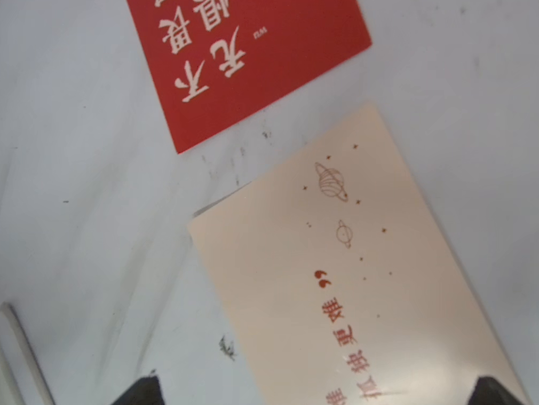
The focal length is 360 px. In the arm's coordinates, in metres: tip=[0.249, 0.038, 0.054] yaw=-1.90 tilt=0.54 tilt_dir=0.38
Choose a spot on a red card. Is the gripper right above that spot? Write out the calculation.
Red card: at (241, 0)
Spot straight below the gripper: (359, 333)
Gap right in the image ≈ -0.050 m
Gap up in the image ≈ 0.122 m
Image right, in the arm's axes = (cos(yaw), sin(yaw)) = (cos(-1.90), sin(-1.90)) = (-0.323, -0.946)
Image up, in the arm's axes = (-sin(yaw), cos(yaw)) = (0.946, -0.323)
Move = gap right × image right + gap up × image up = -0.050 × (-0.323, -0.946) + 0.122 × (0.946, -0.323) = (0.132, 0.008) m
Goal = tip + move = (0.249, 0.038) + (0.132, 0.008) = (0.381, 0.046) m
Length of the move = √(0.132² + 0.008²) = 0.132 m
Lined up (within 0.02 m)? 0.132 ≥ 0.02, so no
